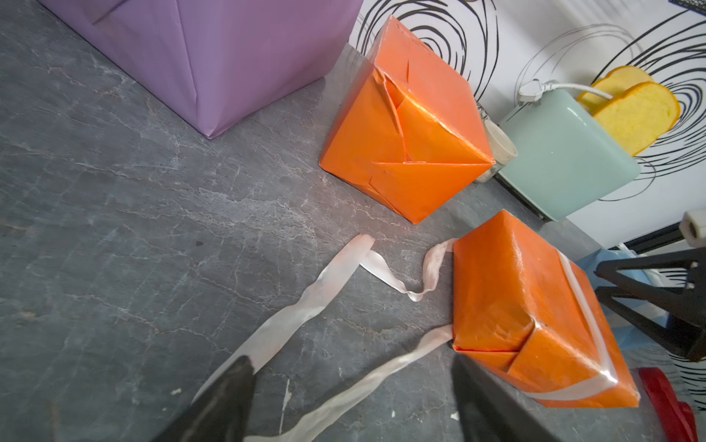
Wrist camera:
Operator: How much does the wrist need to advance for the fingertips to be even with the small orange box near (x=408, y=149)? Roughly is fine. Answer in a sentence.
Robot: The along-axis distance from the fingertips to the small orange box near (x=408, y=149) works out to 7 in.
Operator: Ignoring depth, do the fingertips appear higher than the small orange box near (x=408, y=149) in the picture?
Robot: No.
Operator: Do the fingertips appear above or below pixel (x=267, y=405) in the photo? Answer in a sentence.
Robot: The fingertips appear above pixel (x=267, y=405) in the photo.
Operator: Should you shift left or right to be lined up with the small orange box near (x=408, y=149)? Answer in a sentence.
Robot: Compared with the jaws, the small orange box near (x=408, y=149) is off to the right.
